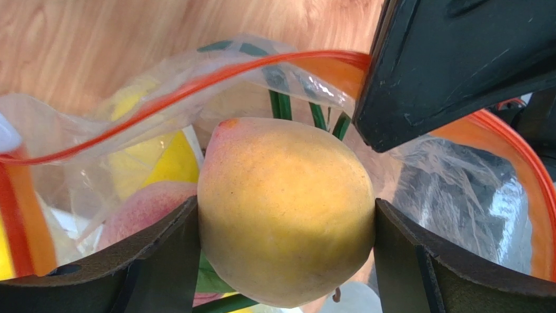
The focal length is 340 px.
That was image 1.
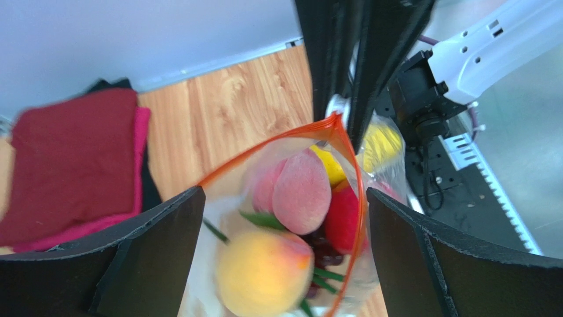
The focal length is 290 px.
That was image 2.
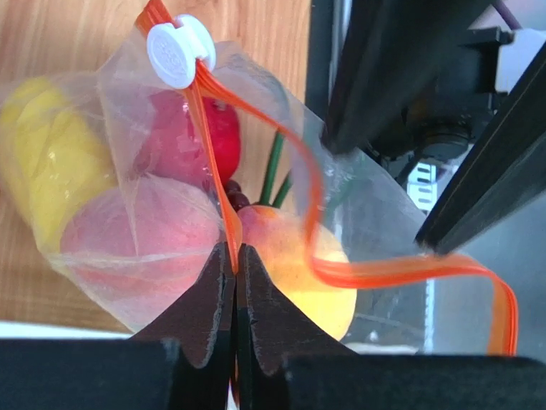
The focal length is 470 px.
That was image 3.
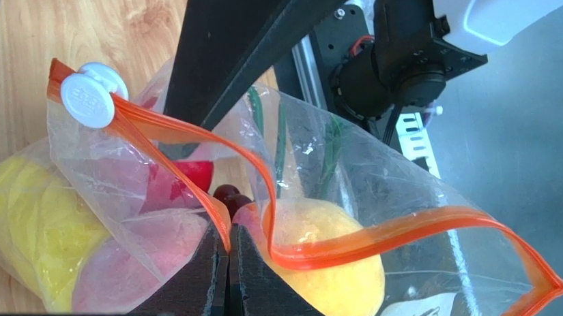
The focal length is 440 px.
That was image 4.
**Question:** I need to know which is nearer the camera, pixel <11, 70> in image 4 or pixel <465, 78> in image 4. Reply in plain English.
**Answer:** Looks like pixel <11, 70> in image 4.

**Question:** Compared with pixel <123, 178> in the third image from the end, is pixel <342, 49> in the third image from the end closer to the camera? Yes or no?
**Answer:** yes

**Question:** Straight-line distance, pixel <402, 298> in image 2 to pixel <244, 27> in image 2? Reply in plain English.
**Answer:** About 560 mm.

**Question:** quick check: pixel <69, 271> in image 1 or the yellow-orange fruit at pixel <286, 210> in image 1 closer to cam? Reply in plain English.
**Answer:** Looks like pixel <69, 271> in image 1.

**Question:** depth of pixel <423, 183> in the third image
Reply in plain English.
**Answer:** Its depth is about 505 mm.

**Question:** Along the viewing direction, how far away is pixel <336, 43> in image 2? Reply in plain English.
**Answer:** Roughly 106 mm.

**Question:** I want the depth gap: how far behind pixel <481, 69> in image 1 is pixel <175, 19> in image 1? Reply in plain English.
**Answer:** About 239 mm further away.

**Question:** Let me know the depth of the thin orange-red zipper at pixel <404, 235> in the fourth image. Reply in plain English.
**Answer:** Estimated at 185 mm.

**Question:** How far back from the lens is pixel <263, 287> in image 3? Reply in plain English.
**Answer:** Close to 106 mm.

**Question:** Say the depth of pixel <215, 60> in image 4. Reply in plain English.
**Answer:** I'd say 135 mm.

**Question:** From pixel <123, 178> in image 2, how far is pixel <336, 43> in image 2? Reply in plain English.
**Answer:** It comes to 443 mm.

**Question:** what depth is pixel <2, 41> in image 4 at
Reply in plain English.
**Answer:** About 328 mm.

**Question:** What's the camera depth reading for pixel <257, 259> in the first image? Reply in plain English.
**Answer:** 121 mm, roughly.

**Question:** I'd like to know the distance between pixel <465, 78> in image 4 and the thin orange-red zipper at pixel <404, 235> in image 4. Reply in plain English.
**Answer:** roughly 430 mm

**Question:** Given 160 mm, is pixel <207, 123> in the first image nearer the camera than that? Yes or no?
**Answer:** no

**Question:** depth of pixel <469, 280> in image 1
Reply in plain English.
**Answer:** 66 mm.

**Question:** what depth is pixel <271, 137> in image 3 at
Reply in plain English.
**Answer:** 423 mm.

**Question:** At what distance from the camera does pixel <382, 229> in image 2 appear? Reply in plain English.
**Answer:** That's 122 mm.

